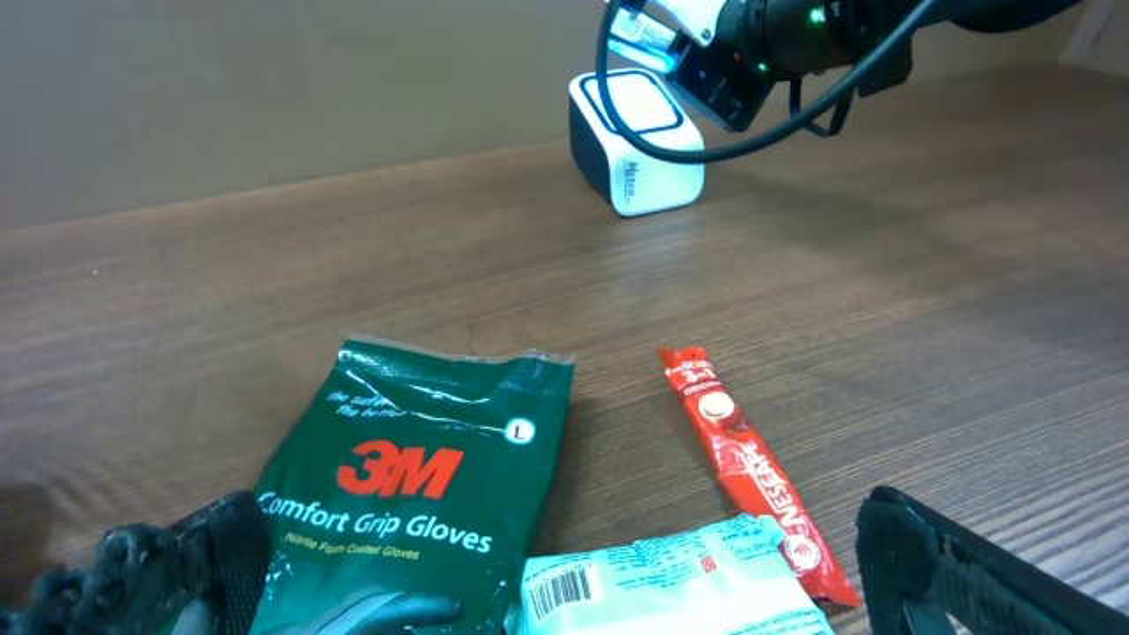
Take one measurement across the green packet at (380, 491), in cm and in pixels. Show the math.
True size ≈ 13.3 cm
Edge pixels: (258, 483), (542, 502)
Size in the image = √((542 - 258)² + (502 - 483)²) = 285 px
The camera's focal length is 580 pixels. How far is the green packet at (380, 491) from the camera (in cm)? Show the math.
Depth = focal length × true size / size in the image = 580 × 13.3 / 285 = 27.1 cm
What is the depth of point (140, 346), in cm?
36.7
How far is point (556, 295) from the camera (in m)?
0.403
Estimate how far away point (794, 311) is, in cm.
38.3
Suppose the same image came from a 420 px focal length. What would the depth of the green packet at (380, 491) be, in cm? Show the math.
Depth = focal length × true size / size in the image = 420 × 13.3 / 285 = 19.6 cm
